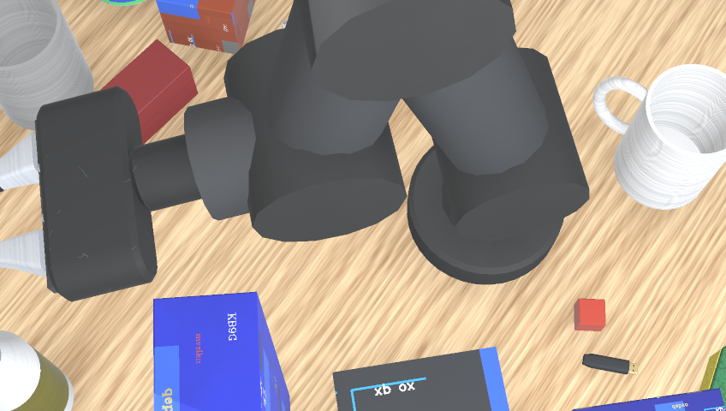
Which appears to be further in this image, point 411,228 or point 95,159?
point 411,228

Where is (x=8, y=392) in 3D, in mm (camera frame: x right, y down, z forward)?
(-230, 121, 685)

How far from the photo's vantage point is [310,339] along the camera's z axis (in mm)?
814

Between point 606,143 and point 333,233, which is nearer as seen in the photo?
point 333,233

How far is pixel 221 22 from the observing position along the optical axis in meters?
0.857

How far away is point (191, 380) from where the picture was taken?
0.524 metres

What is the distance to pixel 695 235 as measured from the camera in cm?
84.6

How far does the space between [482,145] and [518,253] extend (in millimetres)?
196

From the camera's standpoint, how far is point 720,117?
81.6 centimetres

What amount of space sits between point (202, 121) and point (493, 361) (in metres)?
0.302

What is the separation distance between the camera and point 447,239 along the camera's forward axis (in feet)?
2.648

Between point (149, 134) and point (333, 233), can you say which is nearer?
point (333, 233)

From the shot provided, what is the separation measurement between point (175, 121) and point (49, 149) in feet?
0.787

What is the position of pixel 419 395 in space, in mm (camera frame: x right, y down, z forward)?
(41, 139, 777)

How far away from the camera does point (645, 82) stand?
89.6cm

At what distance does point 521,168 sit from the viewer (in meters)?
0.674

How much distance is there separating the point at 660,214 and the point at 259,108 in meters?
0.391

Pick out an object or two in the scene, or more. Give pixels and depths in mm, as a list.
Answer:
- mug (681, 122): 861 mm
- block (589, 314): 801 mm
